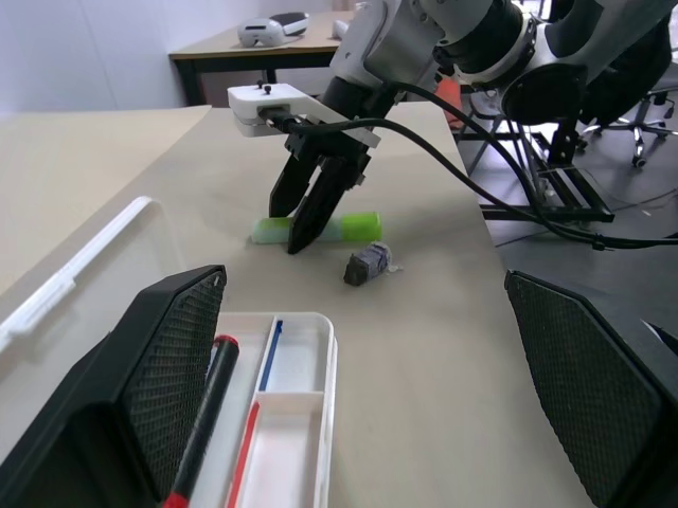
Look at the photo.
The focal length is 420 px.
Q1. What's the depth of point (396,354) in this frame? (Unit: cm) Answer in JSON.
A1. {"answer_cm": 25.0}

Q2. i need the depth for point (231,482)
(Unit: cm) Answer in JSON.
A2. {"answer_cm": 19.1}

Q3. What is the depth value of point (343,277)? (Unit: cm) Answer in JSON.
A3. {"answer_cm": 31.4}

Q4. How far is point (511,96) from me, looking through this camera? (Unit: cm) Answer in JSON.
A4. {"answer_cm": 31.5}

